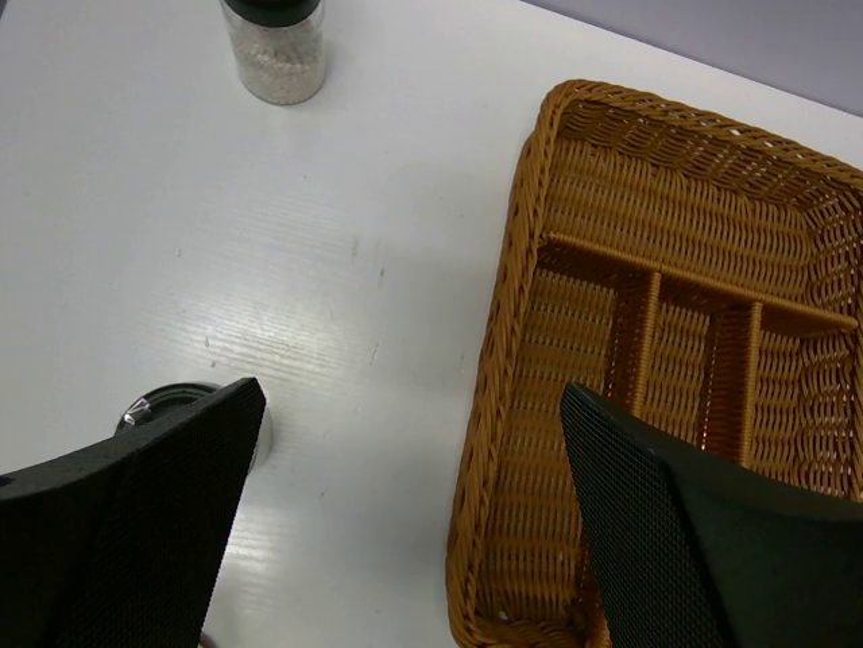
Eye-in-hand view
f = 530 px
how far away is the squat whitish condiment bottle from the camera in this shot
Use a full sentence.

In this image, the depth of the squat whitish condiment bottle is roughly 31.6 cm.

Where is the squat whitish condiment bottle left-right relative to the gripper fingers, and how far? Use a full sentence.

To be in line with the squat whitish condiment bottle, the fingertips should slide 8.9 cm to the left.

